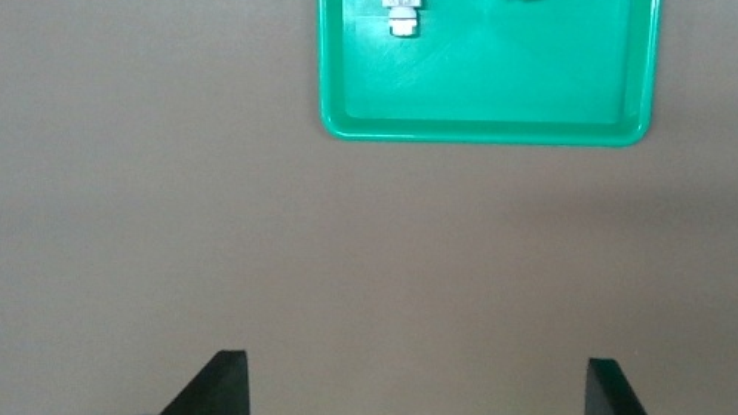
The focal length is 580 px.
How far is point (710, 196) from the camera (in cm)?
62.8
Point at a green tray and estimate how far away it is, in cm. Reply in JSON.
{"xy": [549, 70], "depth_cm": 59.8}
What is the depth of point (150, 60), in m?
0.602
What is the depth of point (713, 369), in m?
0.677
